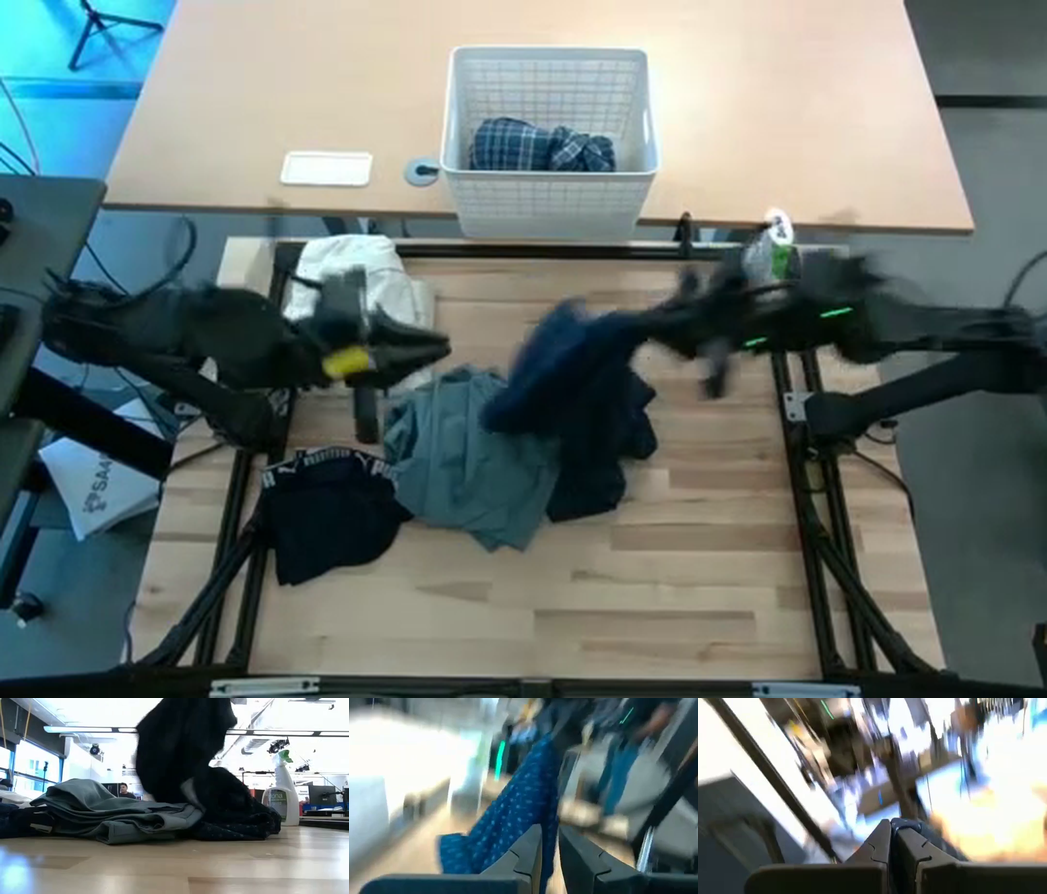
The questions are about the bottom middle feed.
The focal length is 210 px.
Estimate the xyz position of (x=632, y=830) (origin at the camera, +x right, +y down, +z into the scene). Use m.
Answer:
(0.403, 0.128, 0.734)

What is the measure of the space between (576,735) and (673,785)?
1.543 feet

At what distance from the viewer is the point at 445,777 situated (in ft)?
2.938

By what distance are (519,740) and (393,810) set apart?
22.11 inches

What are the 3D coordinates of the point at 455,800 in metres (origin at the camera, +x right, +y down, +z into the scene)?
(-0.223, 0.016, 0.689)

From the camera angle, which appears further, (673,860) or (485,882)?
(673,860)

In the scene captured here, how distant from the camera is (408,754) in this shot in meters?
0.997

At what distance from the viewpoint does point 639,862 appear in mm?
652

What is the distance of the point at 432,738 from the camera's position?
1.180 m

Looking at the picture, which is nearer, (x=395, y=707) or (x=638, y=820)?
(x=638, y=820)

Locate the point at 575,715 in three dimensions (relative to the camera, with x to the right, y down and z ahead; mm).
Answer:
(71, -111, 281)

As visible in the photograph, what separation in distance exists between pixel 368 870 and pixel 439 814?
248 mm

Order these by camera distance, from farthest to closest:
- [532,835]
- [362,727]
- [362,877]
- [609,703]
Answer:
1. [362,727]
2. [362,877]
3. [609,703]
4. [532,835]

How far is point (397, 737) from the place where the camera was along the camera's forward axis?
1116 millimetres

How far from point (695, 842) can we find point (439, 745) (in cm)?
123.7

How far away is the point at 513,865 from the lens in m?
0.063

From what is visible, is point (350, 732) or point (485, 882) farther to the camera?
point (350, 732)

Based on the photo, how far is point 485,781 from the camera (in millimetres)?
902

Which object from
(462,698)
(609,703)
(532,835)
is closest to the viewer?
(532,835)

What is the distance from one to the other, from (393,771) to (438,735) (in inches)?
17.73

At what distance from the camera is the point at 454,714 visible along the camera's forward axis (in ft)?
12.229

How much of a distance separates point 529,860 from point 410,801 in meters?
0.761

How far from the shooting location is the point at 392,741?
1.067 meters
